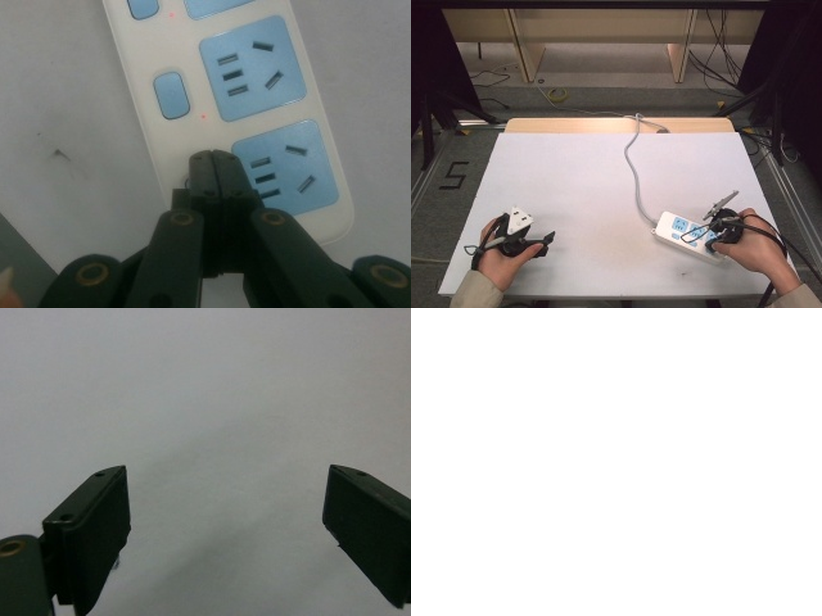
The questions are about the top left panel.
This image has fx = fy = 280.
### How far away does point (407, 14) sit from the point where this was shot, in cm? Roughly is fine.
14 cm

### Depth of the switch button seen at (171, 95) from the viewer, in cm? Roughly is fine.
11 cm

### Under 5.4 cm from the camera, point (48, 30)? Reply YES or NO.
NO

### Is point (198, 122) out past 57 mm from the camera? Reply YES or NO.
YES

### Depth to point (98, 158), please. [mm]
137 mm

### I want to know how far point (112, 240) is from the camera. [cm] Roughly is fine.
14 cm

